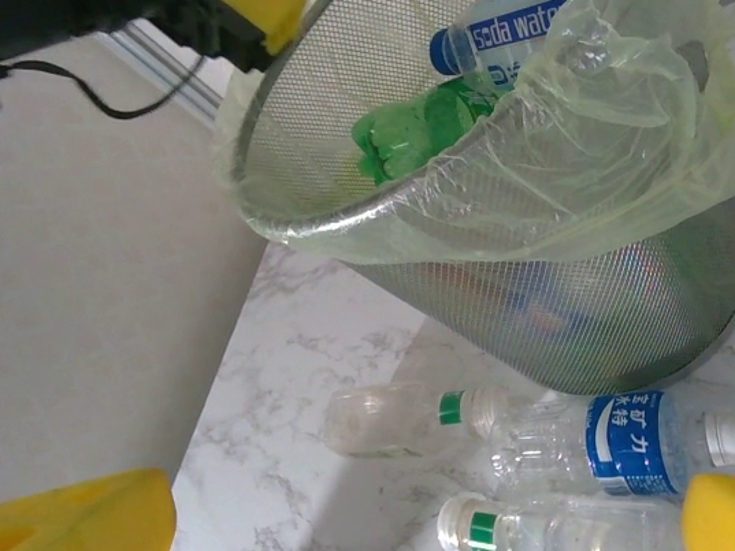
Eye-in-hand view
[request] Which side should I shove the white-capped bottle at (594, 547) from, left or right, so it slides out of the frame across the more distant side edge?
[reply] Right.
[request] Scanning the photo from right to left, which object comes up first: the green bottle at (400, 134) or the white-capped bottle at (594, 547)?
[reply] The white-capped bottle.
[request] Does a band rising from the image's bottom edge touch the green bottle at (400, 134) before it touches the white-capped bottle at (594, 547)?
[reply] No.
